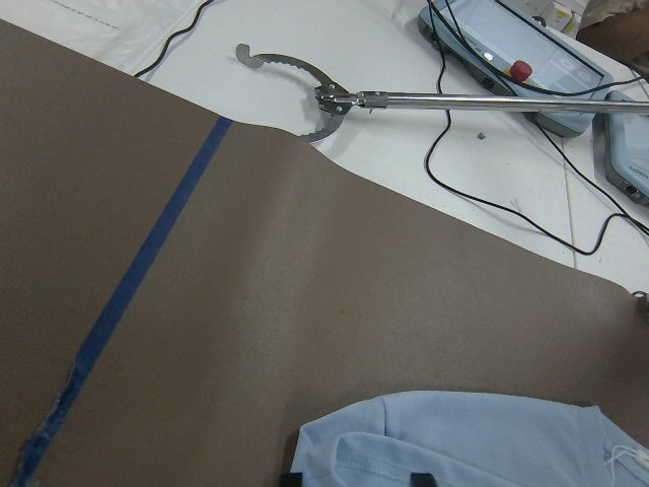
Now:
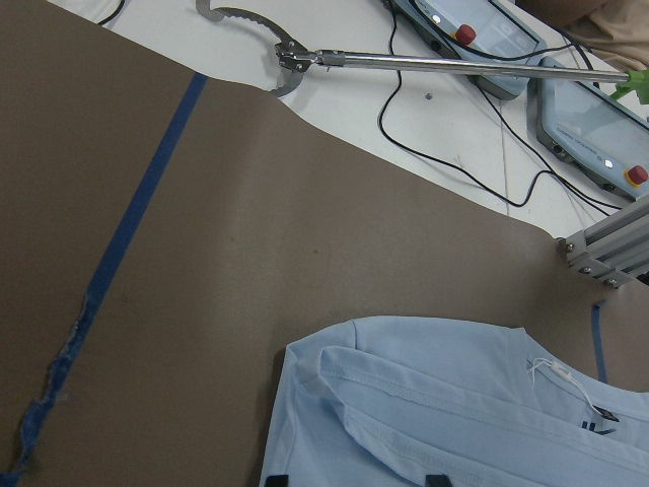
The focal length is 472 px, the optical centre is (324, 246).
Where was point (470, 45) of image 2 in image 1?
[526, 81]
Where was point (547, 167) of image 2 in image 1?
[619, 210]
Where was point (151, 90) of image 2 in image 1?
[170, 137]
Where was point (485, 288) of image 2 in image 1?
[548, 356]
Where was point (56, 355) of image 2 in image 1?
[31, 433]
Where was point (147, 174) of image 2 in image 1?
[157, 225]
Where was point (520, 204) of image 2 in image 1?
[589, 252]
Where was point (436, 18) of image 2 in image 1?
[488, 56]
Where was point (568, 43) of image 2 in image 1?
[637, 76]
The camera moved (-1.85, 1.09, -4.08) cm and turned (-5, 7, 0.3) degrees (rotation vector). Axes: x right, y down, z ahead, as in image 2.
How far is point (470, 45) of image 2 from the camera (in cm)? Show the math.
Same point in image 1: (526, 81)
Lens distortion: small
Without the rotation = (526, 81) rotated by (5, -7, -0.3) degrees = (466, 41)
Shift in x = 466 − 470 = -4 px, too small to triangulate
Depth ≈ 71.5 cm
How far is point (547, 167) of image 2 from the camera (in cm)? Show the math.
Same point in image 1: (619, 210)
Lens distortion: small
Without the rotation = (619, 210) rotated by (5, -7, -0.3) degrees = (546, 171)
Shift in y = 171 − 167 = 4 px, too small to triangulate
Depth ≈ 72.0 cm
